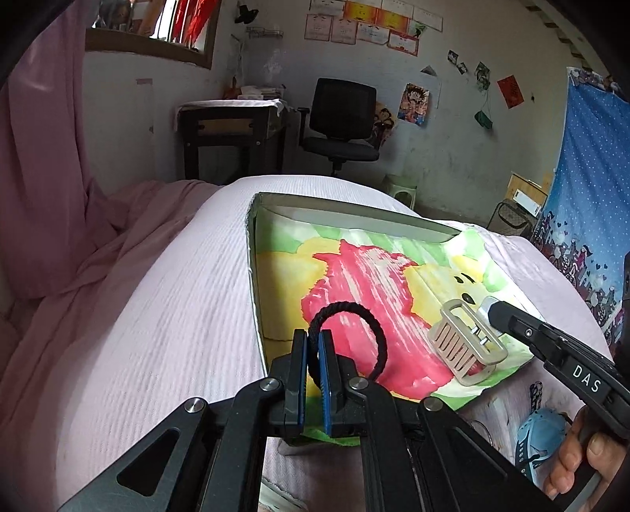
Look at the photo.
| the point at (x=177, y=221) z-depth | 0.51 m |
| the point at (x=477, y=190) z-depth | 2.01 m |
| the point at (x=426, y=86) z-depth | 1.44 m |
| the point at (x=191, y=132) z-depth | 0.77 m |
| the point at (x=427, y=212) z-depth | 2.14 m |
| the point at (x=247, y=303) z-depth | 0.18 m |
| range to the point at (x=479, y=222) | 2.22 m |
